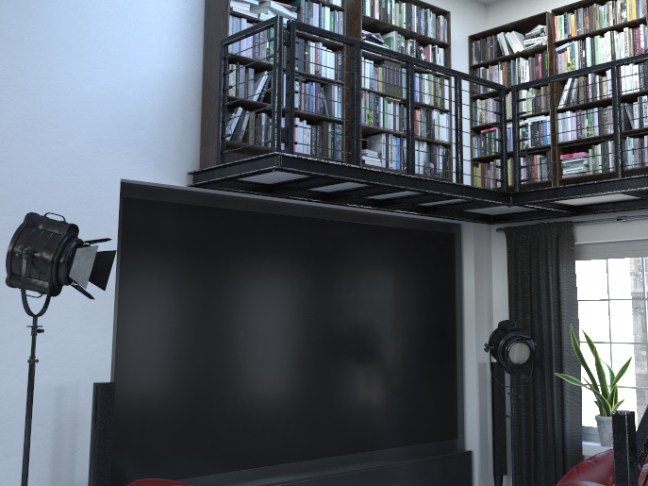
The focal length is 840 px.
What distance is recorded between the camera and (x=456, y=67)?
737 cm

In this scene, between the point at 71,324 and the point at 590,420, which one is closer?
the point at 71,324

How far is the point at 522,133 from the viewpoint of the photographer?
6.99 m

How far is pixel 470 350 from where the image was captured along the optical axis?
24.0 ft

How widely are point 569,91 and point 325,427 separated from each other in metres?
3.29

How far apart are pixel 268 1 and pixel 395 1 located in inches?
56.9

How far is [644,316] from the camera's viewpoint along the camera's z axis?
21.3 feet

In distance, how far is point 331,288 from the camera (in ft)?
21.0

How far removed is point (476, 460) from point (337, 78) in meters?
3.47

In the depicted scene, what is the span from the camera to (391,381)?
6.76 meters

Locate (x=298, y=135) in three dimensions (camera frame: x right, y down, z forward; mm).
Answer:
(-176, -747, 5781)

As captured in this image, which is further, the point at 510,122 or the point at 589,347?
the point at 510,122

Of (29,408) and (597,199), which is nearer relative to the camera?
(29,408)

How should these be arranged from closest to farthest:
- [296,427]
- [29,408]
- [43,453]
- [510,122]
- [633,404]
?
1. [29,408]
2. [43,453]
3. [296,427]
4. [633,404]
5. [510,122]

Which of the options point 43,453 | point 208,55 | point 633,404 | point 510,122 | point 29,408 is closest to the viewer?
point 29,408

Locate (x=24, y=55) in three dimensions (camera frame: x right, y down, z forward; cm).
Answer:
(-173, -108, 484)

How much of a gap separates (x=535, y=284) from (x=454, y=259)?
2.46ft

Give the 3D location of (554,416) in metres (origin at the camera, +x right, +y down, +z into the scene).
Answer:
(1.87, 1.41, 6.82)

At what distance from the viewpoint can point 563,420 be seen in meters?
6.76

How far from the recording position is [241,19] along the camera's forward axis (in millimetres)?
5514

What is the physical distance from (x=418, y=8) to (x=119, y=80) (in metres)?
2.67

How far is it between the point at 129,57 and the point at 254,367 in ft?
7.39

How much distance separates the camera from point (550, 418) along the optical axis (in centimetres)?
680
